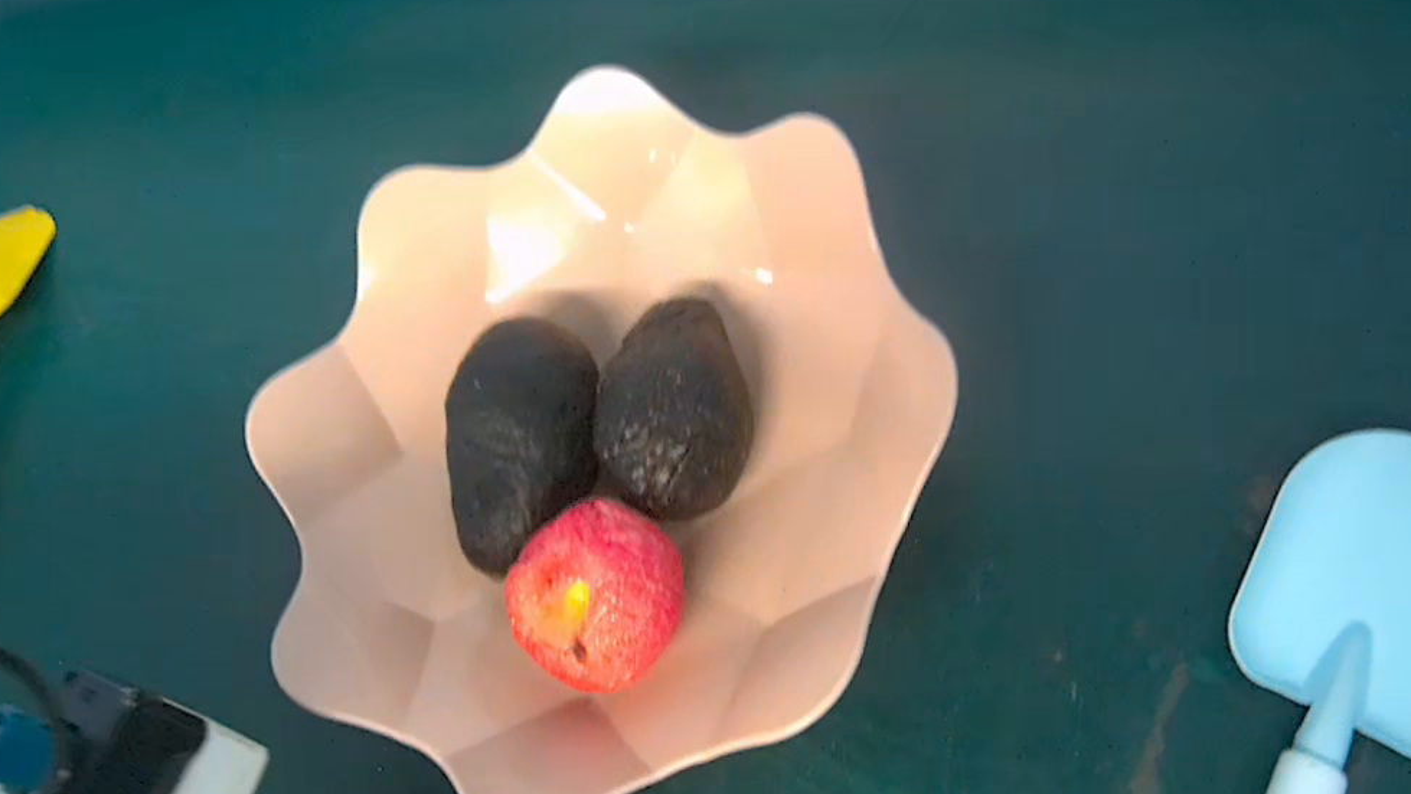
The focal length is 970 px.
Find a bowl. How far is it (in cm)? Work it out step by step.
Location: (894, 352)
Endpoints: (428, 756), (791, 116)
Span in the image = sqrt((791 - 428)^2 + (756 - 116)^2) = 736 px
Real span: about 24.1 cm
Distance from the camera = focal length * real span / span in the image = 970 * 24.1 / 736 = 31.8 cm
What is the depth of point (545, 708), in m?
0.336
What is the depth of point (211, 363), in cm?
47.1
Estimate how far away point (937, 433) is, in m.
0.297
